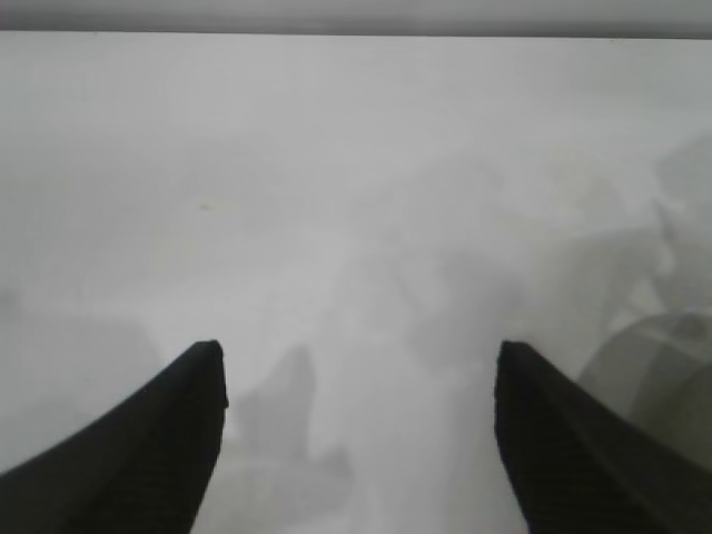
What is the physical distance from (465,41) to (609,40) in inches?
4.69

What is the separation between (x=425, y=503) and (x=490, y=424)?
51 millimetres

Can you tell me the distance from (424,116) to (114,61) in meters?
0.162

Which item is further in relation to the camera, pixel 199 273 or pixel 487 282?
pixel 487 282

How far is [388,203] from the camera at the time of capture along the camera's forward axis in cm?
30.3

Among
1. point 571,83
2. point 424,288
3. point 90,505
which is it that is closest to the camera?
point 90,505

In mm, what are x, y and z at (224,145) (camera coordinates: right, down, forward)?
(-68, -52, 280)

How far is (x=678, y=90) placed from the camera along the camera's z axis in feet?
1.354

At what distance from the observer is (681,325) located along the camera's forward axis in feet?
1.143

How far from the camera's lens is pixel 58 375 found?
22.8cm

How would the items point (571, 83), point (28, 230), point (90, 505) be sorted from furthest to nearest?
point (571, 83) > point (28, 230) > point (90, 505)

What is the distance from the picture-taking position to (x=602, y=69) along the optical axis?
1.284 feet

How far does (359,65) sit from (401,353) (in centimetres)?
16.1

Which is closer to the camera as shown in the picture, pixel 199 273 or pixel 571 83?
pixel 199 273

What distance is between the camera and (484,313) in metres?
0.304

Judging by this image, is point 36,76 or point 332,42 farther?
point 332,42

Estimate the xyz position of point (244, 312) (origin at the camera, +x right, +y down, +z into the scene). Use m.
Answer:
(-0.054, 0.027, 0.260)

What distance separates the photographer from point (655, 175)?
379 millimetres

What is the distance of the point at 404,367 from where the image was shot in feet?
0.915

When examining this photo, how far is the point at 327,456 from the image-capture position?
25.5cm

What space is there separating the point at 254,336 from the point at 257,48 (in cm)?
15.1

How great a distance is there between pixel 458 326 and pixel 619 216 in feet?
0.454

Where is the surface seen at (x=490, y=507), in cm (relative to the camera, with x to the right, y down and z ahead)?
(6.0, 12.1, 27.4)
